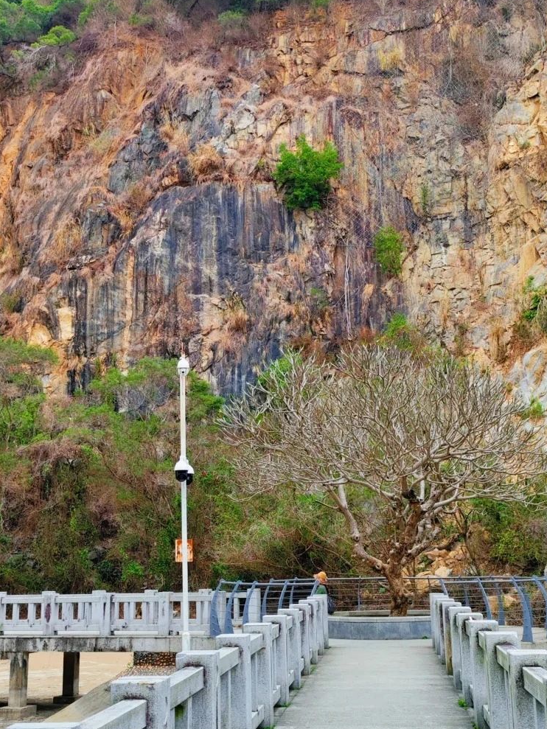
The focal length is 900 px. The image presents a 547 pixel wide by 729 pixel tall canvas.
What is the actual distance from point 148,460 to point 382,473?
12.9 meters

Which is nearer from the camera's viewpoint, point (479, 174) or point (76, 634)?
point (76, 634)

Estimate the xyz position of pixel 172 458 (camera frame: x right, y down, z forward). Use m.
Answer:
(-3.76, 3.53, 33.72)

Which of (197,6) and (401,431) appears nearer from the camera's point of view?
(401,431)

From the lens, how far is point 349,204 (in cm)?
4713

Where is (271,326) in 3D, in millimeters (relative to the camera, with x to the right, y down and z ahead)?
(-87, -1824, 43977)

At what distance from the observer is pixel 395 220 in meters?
46.5

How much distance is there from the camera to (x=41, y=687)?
2762 centimetres

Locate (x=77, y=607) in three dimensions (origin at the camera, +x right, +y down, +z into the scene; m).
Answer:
(-5.45, 6.73, 24.98)

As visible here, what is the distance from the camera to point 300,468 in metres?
24.4

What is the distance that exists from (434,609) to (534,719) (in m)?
11.6

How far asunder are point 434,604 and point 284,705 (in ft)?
22.8

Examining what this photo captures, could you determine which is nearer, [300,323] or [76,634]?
[76,634]

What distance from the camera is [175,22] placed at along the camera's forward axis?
57.1 meters

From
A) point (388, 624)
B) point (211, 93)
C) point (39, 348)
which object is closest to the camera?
point (388, 624)

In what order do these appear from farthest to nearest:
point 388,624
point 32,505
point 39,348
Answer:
point 39,348 → point 32,505 → point 388,624

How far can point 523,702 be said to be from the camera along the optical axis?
6154 mm

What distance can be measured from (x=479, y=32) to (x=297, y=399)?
102 feet

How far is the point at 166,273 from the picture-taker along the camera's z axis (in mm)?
45868

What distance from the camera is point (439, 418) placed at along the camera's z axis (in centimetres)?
2305

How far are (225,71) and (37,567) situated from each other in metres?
30.9

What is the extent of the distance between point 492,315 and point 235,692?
34548 millimetres

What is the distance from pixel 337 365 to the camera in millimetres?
38958
